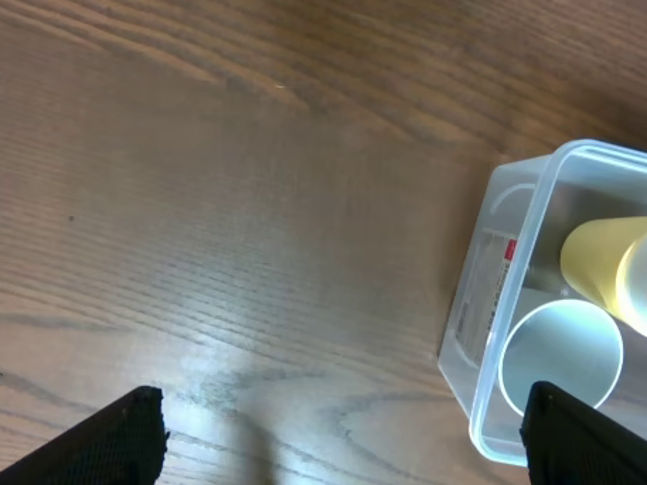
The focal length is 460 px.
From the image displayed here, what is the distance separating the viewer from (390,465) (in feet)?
1.178

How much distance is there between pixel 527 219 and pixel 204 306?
8.65 inches

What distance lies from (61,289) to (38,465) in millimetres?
292

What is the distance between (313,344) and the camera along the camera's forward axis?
34.0cm

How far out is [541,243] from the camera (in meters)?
0.340

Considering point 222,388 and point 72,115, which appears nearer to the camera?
point 72,115

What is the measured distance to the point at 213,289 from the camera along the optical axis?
328 mm

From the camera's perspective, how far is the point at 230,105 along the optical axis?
311mm

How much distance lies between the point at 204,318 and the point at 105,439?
0.261 metres

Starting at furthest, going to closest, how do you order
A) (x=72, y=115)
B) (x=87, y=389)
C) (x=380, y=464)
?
1. (x=380, y=464)
2. (x=87, y=389)
3. (x=72, y=115)

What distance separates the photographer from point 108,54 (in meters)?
0.301

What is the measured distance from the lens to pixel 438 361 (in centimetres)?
35.1

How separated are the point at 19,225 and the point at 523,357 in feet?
1.149

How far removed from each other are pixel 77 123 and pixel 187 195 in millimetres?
84

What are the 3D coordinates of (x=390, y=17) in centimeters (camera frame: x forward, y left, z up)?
(31.1, -4.5, 15.3)

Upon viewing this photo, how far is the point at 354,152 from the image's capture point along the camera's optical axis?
0.323 metres

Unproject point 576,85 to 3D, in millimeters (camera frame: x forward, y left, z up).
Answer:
(328, -184, 114)

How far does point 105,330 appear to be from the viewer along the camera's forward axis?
1.069 feet

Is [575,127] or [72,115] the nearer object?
[72,115]

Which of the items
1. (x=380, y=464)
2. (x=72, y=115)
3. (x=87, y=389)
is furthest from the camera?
(x=380, y=464)

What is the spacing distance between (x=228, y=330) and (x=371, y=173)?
0.152 metres

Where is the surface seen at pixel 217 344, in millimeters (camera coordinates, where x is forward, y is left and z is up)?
(334, 77, -74)
